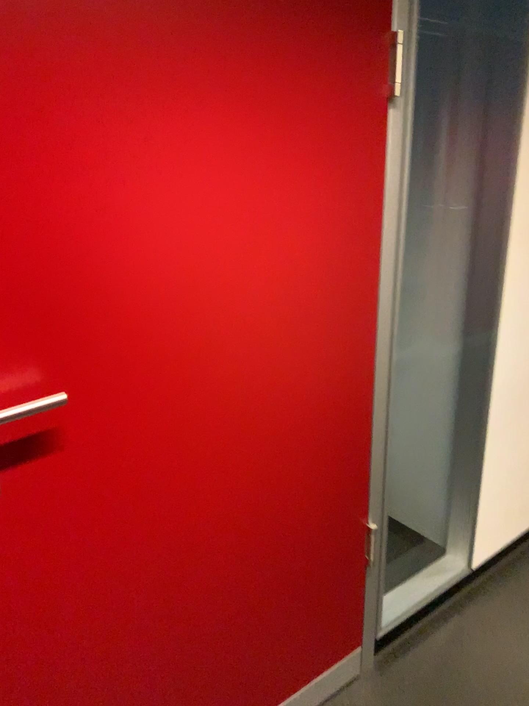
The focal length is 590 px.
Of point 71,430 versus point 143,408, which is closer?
point 71,430

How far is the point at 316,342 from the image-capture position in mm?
1248

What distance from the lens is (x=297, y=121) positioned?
1.07 metres

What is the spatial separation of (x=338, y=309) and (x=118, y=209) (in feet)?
1.79

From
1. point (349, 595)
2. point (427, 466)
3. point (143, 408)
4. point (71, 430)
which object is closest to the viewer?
point (71, 430)

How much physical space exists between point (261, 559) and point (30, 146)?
95cm

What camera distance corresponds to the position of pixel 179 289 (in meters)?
1.01

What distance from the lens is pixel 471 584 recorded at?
6.50 ft

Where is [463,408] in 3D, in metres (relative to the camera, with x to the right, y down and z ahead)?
(0.63, 0.20, 1.85)

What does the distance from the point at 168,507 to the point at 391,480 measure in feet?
4.28

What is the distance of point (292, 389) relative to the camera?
1234 millimetres

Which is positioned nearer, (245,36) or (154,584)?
(245,36)

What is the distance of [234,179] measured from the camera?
102 cm

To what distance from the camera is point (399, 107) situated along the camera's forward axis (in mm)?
1234

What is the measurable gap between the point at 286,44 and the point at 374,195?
37 cm

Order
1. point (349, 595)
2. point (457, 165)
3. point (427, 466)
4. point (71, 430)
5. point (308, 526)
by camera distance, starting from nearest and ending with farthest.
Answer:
point (71, 430), point (308, 526), point (349, 595), point (457, 165), point (427, 466)

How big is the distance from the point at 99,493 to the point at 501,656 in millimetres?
1378

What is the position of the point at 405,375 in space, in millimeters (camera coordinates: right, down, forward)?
(500, 105, 2076)

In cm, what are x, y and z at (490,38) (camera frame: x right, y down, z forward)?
(61, -82, 158)

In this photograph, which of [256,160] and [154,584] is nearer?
[256,160]

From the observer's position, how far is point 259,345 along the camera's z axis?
115 cm

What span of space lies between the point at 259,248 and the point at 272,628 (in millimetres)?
895

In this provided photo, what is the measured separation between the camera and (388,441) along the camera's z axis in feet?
7.09
